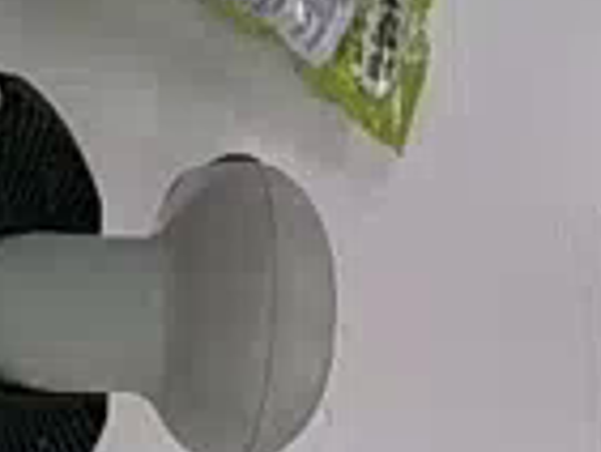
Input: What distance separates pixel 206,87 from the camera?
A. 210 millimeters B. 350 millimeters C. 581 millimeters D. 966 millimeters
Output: B
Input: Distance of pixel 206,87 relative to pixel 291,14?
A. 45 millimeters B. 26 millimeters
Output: A
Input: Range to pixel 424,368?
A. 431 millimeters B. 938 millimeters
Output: A
